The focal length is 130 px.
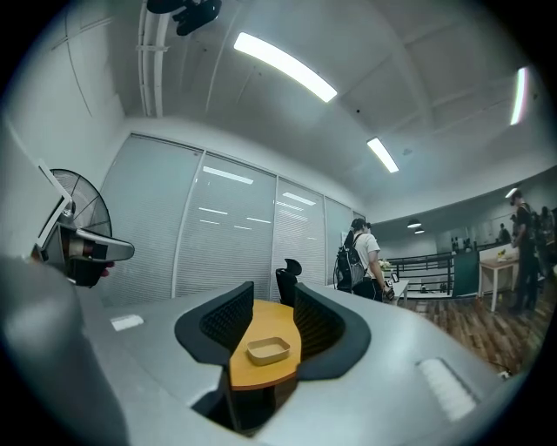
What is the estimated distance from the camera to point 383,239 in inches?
144.52

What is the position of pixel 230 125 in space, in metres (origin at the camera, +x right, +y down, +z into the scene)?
(-0.711, -1.430, 1.666)

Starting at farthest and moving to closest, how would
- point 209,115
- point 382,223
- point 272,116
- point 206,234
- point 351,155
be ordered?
point 382,223, point 351,155, point 272,116, point 209,115, point 206,234

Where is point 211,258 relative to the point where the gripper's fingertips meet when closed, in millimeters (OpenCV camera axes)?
(-665, 334, 1132)

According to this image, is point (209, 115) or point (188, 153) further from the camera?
point (209, 115)

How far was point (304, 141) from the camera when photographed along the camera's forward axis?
96.03 inches

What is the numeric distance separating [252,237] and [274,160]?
4.108 ft

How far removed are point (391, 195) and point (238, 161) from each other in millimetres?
3627

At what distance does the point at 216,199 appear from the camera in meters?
1.388

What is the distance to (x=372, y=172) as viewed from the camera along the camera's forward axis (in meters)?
2.952

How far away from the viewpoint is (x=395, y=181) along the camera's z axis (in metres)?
2.622

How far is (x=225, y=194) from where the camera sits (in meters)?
1.458

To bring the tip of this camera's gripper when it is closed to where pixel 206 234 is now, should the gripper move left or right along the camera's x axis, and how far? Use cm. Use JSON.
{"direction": "left", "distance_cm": 72.7}

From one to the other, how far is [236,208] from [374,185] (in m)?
3.690

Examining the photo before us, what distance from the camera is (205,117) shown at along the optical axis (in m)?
1.478

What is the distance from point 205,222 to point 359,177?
3703 mm

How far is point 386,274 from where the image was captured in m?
1.564

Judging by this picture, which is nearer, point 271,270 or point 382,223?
point 271,270

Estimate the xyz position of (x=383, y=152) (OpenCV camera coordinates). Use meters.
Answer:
(1.735, -1.124, 1.656)

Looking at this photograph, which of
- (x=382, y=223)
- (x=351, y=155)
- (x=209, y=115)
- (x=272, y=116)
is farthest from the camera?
(x=382, y=223)

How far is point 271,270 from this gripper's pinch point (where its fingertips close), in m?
1.530

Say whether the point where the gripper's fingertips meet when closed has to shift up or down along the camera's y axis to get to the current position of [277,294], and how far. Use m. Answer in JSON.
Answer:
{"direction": "down", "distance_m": 0.857}

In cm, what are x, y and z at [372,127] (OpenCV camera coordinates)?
(189.4, -184.4, 193.2)

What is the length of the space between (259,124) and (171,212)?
1.924 metres

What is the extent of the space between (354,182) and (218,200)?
3338 millimetres

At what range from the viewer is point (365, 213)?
130.26 inches

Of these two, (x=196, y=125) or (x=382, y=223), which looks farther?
(x=382, y=223)
